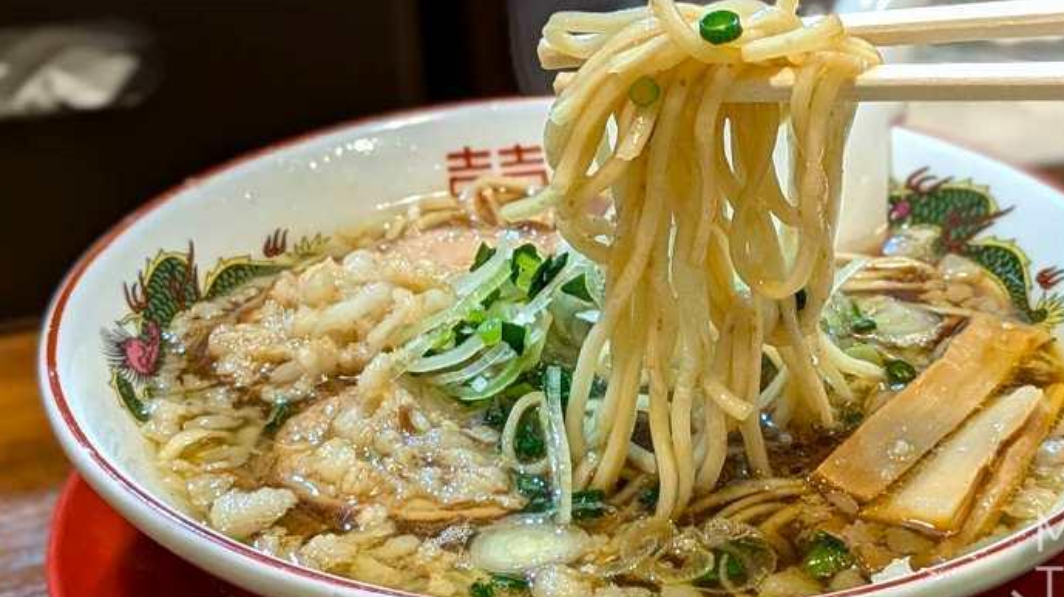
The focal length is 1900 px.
Operator: length the clump of noodles at column 697, row 229 please
Robot: about 3.6 inches
Operator: Before I pick it up, is the clump of noodles at column 697, row 229 wider than 1.1 inches? Return a boolean.
Robot: true
Operator: I'm curious how wide the bamboo shoot strip at column 930, row 408 is.
Robot: about 0.5 inches
Operator: I want to know how far the bamboo shoot strip at column 930, row 408 is from the camera.
Robot: about 14.5 inches
